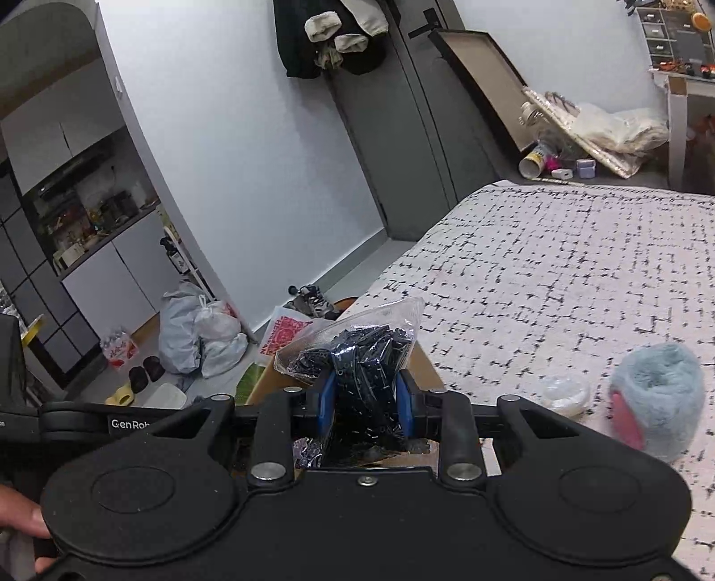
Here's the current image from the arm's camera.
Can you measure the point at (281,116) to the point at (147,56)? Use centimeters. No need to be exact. Somewhere around 66 centimeters.
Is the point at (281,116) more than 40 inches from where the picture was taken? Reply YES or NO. YES
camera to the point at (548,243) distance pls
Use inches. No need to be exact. I'd estimate 17 inches.
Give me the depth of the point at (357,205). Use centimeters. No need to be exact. That's 163 centimeters.
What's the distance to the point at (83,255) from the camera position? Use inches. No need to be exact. It's roughly 64 inches from the lens.
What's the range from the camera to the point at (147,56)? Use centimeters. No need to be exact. Estimated at 80 centimeters.
